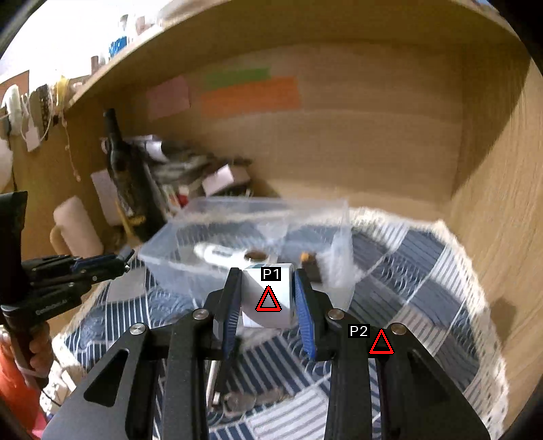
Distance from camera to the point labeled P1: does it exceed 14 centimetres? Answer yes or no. no
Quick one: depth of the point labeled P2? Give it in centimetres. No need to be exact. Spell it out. six centimetres
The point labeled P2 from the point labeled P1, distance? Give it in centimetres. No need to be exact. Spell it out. seven centimetres
